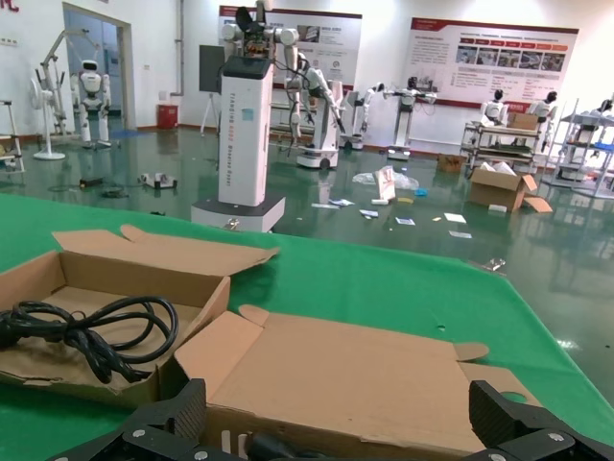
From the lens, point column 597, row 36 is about 5.72 m away.
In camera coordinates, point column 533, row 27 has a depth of 5.88 m.
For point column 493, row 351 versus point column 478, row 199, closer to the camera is point column 493, row 351.
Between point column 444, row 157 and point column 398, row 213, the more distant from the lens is point column 444, row 157.
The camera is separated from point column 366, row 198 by 4.31 m.
